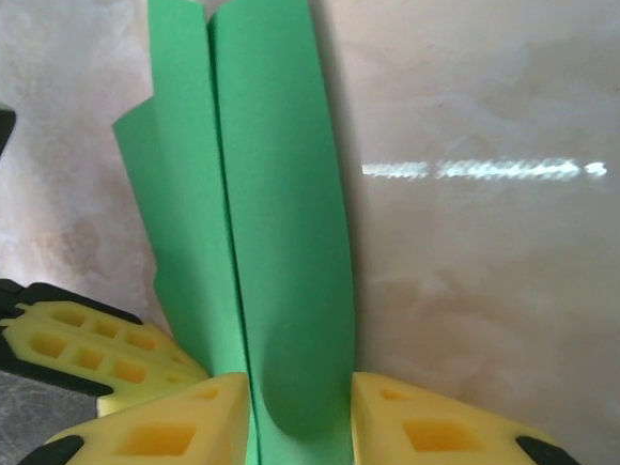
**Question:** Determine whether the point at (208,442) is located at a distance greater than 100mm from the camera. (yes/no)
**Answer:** No.

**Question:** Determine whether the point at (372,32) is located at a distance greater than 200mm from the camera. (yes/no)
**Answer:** No.

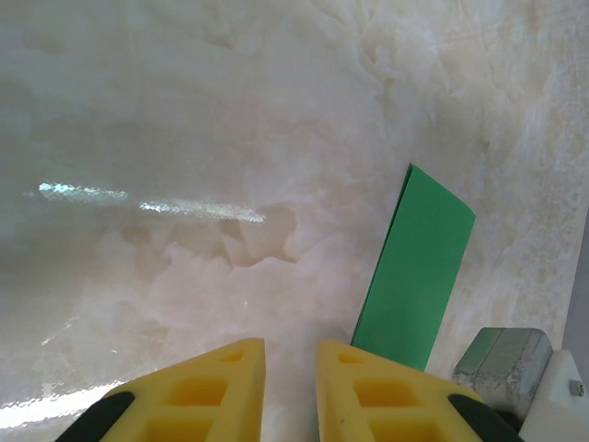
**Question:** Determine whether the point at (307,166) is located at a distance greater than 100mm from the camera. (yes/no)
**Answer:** Yes.

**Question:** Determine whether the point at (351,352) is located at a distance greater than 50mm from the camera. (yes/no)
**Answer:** Yes.

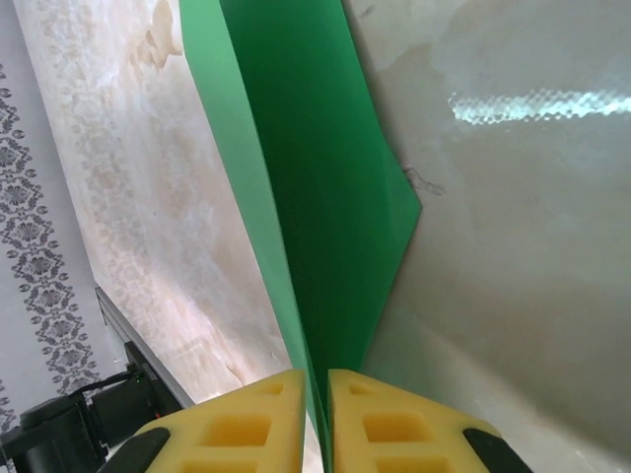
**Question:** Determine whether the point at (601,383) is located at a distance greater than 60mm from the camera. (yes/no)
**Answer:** Yes.

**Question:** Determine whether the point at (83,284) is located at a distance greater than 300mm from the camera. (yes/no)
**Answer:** Yes.

